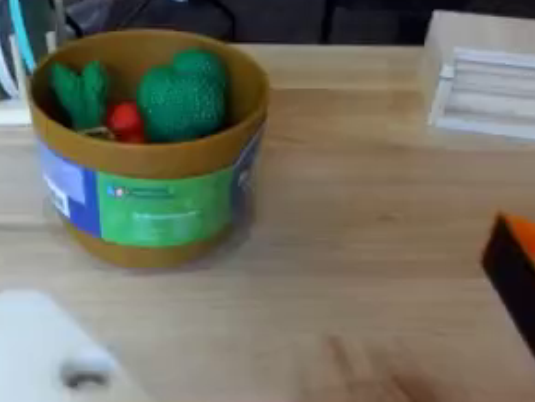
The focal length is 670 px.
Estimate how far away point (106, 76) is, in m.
0.412
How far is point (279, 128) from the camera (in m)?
0.534
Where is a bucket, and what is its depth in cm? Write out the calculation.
Pixel: (150, 198)
Edges: (39, 148), (257, 148)
Span in the image = 257 - 39 = 218 px
True span ≈ 11.9 cm
Depth = focal length × true span / span in the image = 670 × 11.9 / 218 = 36.6 cm
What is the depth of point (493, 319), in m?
0.380
